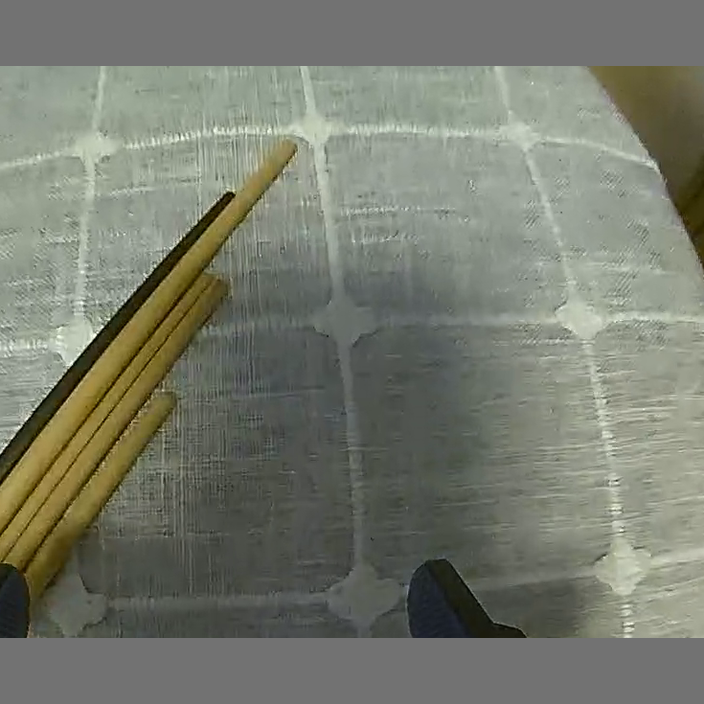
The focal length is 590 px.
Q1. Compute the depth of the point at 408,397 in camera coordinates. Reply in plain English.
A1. 15 cm or so.

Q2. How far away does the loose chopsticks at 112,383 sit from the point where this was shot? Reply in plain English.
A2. 14 cm from the camera.

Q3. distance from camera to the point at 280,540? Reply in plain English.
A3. 13 cm from the camera.

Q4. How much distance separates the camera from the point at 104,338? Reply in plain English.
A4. The depth is 15 cm.

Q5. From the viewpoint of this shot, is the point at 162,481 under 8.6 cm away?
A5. no

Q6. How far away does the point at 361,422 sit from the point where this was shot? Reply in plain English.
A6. Close to 15 cm.

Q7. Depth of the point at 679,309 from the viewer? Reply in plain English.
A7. About 17 cm.

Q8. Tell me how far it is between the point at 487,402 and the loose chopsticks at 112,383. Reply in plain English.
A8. 10 cm or so.

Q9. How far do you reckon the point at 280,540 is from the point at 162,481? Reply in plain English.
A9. Close to 3 cm.

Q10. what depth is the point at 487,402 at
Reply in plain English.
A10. Its depth is about 15 cm.

